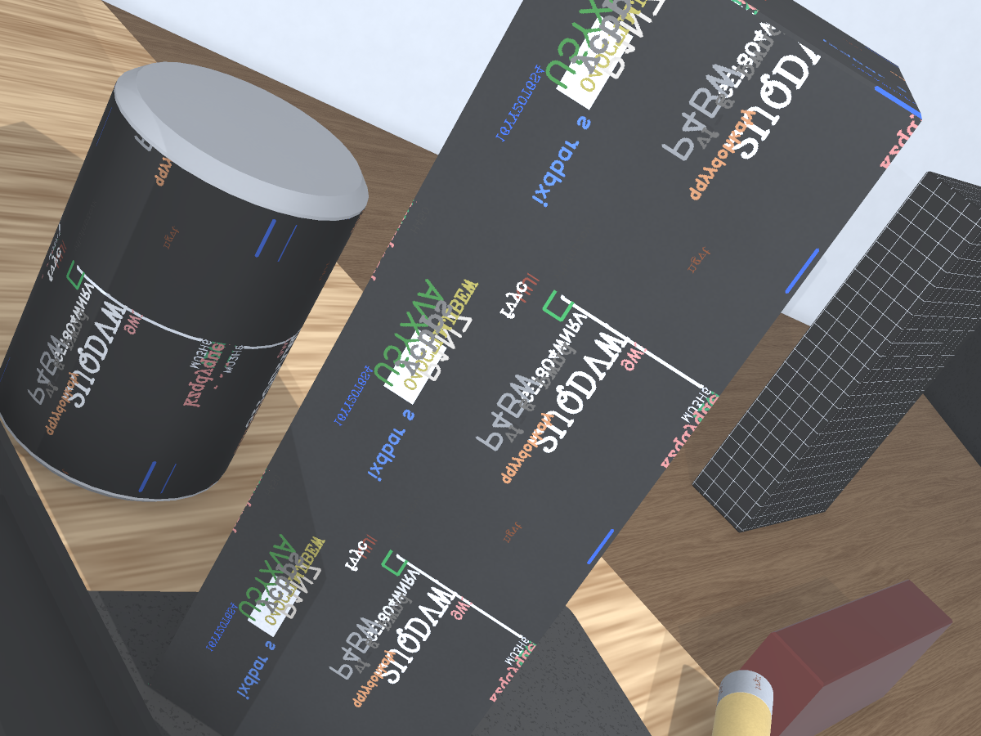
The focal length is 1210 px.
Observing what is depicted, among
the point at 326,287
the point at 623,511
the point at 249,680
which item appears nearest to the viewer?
the point at 623,511

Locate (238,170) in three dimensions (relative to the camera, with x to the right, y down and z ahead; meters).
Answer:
(-0.063, -0.050, 0.305)

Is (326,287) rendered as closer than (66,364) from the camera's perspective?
No

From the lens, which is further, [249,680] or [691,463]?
[691,463]

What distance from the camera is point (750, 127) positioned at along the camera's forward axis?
0.22m

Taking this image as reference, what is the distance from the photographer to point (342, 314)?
51.9 centimetres

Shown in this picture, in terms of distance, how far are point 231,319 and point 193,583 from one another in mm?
77

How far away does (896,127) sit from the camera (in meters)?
0.21

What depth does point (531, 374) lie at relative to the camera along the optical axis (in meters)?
0.25

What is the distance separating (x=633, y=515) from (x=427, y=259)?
231.3cm

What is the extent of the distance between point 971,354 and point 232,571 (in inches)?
168.69

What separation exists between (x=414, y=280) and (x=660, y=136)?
5.7 centimetres

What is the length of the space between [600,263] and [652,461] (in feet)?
0.14

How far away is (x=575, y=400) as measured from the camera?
0.805 ft

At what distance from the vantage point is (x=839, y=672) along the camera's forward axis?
6.371 ft

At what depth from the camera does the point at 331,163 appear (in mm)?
341

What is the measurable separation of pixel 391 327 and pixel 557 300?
36 millimetres

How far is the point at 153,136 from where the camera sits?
0.30 m

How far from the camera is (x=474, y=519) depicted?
0.855 feet

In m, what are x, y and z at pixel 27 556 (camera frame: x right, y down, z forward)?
(-0.119, 0.048, 0.311)

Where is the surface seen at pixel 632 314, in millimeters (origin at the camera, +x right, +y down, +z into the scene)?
(28, -10, 236)

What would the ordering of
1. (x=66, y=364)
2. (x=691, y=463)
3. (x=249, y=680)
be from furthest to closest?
(x=691, y=463), (x=66, y=364), (x=249, y=680)

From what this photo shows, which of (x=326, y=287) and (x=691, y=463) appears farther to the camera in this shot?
(x=691, y=463)
